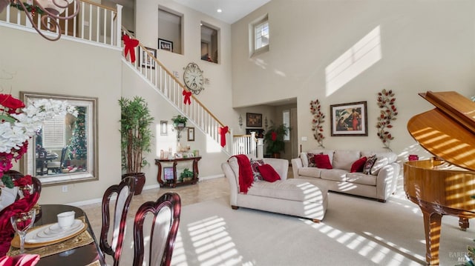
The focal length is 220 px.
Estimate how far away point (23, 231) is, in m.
1.114
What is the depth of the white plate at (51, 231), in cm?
131.1
